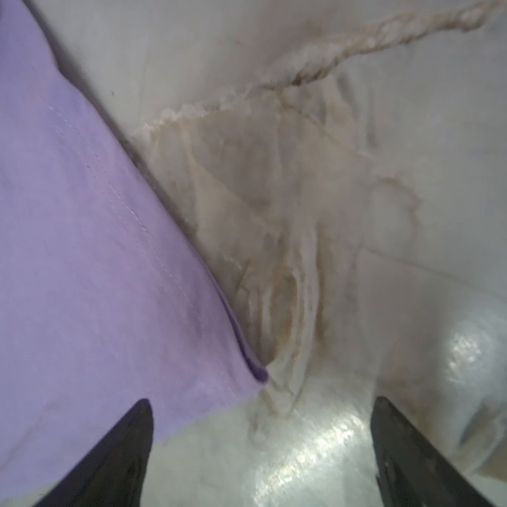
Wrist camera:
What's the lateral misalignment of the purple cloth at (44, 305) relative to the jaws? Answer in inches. 4.2 inches to the left
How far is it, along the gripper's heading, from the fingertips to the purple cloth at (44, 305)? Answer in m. around 0.056 meters
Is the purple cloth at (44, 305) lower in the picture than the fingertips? no
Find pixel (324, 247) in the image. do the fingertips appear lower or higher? lower
